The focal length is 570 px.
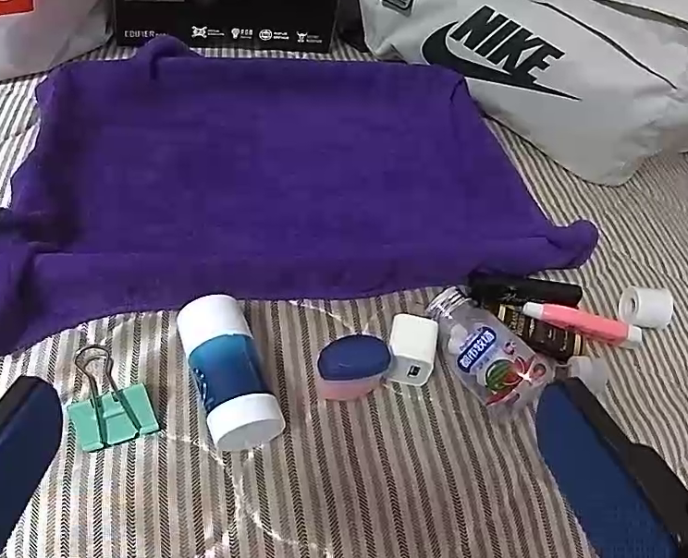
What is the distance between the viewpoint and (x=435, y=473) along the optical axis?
0.283 meters

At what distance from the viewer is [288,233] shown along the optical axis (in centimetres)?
36.4

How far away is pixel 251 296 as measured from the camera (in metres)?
0.325

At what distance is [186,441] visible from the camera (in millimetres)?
271

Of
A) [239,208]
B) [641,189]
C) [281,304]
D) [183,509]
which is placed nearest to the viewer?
[183,509]

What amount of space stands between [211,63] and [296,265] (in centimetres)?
21.1

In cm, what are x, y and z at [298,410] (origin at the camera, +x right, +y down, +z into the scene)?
(-2.3, 7.0, 29.4)

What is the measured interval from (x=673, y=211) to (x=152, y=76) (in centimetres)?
47.9

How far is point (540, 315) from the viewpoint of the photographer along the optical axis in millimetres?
353

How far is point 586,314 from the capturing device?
0.352 m

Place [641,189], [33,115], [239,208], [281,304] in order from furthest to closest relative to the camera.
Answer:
[641,189] → [33,115] → [239,208] → [281,304]

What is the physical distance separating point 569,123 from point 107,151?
37.0 centimetres

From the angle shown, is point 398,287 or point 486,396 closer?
point 486,396

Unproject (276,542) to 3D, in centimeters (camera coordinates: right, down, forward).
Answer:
(-3.0, 12.5, 24.7)

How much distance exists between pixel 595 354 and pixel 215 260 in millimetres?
250

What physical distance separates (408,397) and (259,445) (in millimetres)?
87

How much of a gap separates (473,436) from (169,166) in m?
0.268

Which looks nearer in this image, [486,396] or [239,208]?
[486,396]

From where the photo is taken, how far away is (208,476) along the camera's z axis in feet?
0.858

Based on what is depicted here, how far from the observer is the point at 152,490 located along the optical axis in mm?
250

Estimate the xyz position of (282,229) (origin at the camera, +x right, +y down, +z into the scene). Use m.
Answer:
(-0.040, -0.032, 0.365)

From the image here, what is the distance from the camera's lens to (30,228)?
11.24 inches

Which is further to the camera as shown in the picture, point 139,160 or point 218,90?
point 218,90
